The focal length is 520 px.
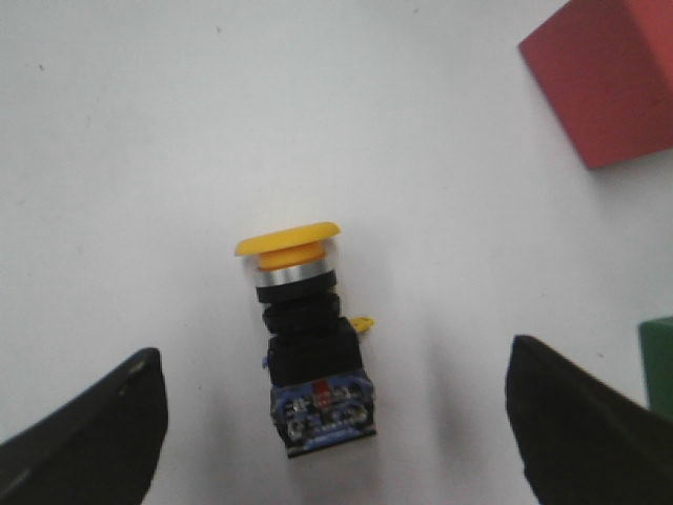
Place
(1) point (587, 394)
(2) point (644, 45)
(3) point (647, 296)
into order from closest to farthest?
(1) point (587, 394) < (2) point (644, 45) < (3) point (647, 296)

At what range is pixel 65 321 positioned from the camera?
0.647 ft

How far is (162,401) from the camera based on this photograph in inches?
4.30

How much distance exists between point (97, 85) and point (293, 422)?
0.473ft

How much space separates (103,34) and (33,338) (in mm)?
118

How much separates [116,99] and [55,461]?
15.8cm

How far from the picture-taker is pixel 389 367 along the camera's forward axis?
21.1cm

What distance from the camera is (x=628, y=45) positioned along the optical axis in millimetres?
169

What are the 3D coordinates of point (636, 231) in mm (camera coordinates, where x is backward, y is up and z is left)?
(-223, 4, -129)

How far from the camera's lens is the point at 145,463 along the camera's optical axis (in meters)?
0.102

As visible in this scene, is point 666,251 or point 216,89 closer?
point 216,89

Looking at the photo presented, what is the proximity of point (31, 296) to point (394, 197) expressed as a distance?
14.5 cm

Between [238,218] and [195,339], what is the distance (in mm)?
50

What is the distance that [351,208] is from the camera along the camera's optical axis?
0.209m

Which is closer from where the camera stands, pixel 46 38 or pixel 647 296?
pixel 46 38

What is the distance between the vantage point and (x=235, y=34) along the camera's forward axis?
204 millimetres

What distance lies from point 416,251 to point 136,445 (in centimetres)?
13.9

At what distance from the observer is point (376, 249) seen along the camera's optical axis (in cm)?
21.0

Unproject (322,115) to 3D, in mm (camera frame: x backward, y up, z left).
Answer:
(-208, 50, 4)

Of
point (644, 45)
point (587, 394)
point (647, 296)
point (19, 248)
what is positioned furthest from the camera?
point (647, 296)

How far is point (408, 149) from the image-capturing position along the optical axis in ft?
0.695

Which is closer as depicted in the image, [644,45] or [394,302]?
[644,45]

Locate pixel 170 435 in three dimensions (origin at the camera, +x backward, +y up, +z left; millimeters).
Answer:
(-201, -75, 63)
